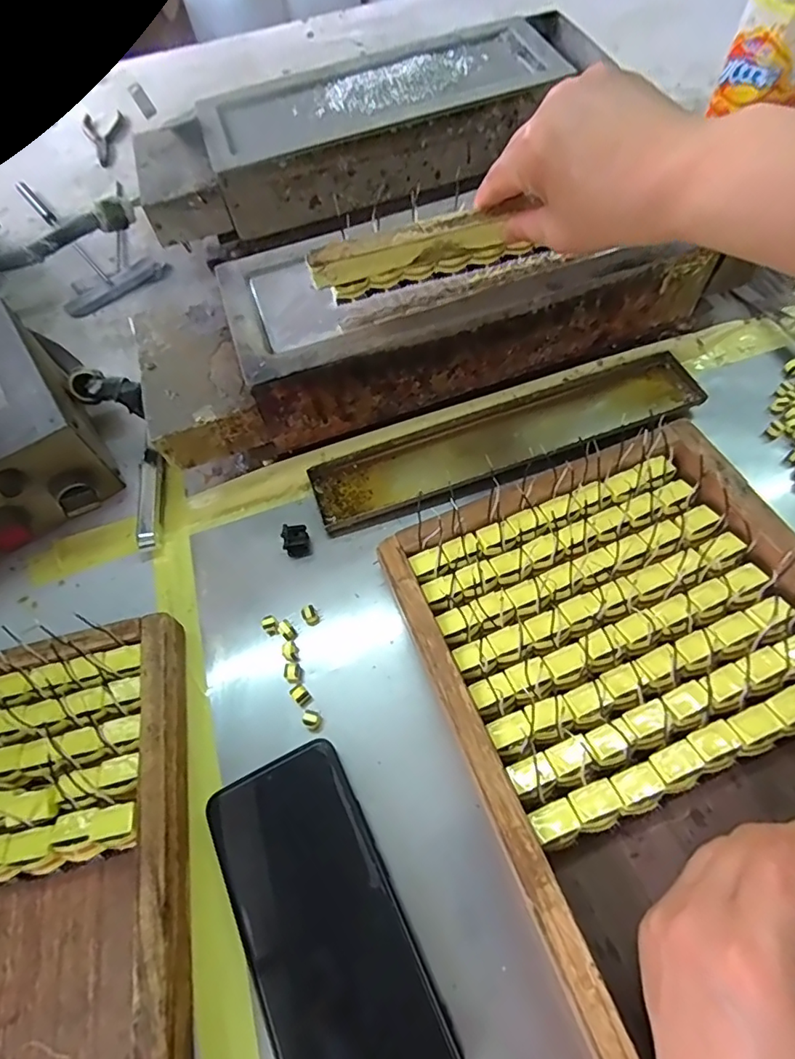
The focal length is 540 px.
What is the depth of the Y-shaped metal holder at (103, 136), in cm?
68.5
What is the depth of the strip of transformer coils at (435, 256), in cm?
33.2
